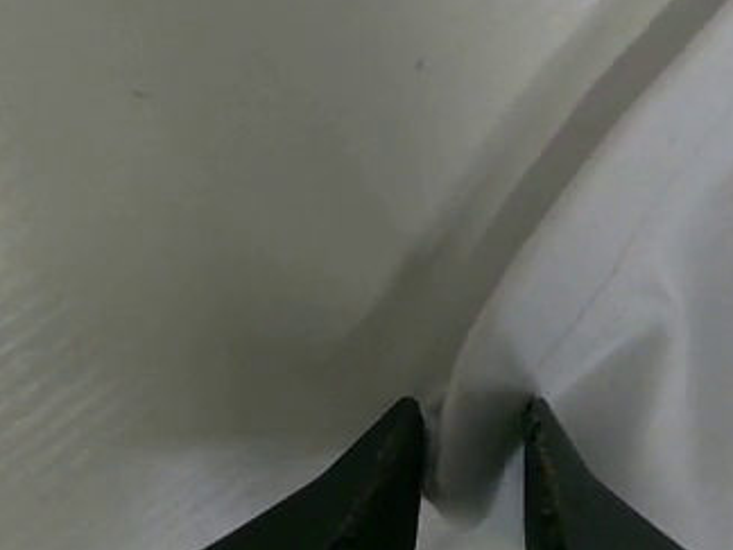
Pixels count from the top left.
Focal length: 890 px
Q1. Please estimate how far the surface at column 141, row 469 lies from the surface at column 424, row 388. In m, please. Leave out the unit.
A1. 0.045

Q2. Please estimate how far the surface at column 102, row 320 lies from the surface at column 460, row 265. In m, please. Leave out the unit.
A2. 0.052

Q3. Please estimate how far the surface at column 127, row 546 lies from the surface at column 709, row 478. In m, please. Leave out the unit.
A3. 0.107

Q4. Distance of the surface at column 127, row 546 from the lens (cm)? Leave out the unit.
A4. 14.6

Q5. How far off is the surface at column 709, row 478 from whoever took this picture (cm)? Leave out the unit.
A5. 16.7

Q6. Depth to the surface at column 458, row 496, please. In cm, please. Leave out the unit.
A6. 15.7

